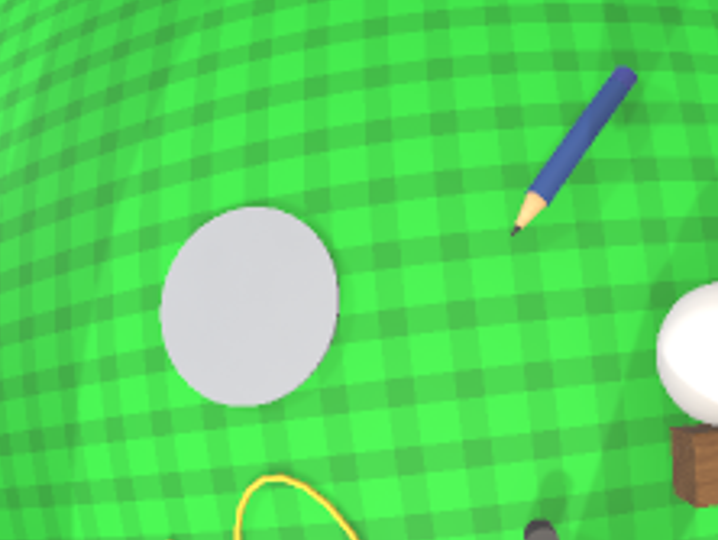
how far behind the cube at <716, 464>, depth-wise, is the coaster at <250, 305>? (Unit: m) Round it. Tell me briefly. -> Roughly 0.09 meters.
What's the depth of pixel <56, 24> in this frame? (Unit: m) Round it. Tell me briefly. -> Depth: 0.37 meters.
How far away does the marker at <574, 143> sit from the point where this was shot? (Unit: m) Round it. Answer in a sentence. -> The marker at <574, 143> sits about 0.26 meters away.
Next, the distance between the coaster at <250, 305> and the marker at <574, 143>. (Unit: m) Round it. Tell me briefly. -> ~0.18 meters
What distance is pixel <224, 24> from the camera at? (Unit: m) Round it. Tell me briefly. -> 0.34 meters, roughly.
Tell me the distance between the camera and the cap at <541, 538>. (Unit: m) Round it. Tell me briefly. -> 0.23 meters, roughly.
